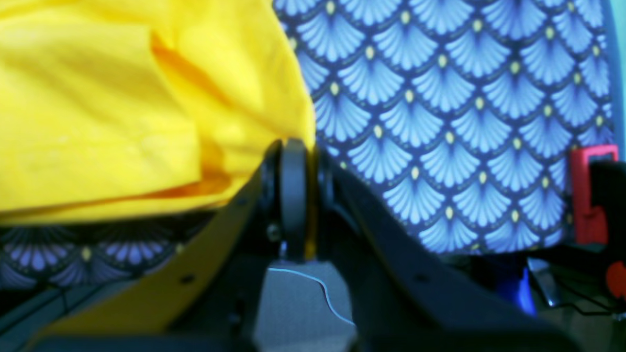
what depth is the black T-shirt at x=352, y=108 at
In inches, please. I don't see any black T-shirt in this image.
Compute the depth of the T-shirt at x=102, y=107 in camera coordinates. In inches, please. Somewhere near 4.4 inches.
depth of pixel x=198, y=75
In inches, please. I'd estimate 4.6 inches.
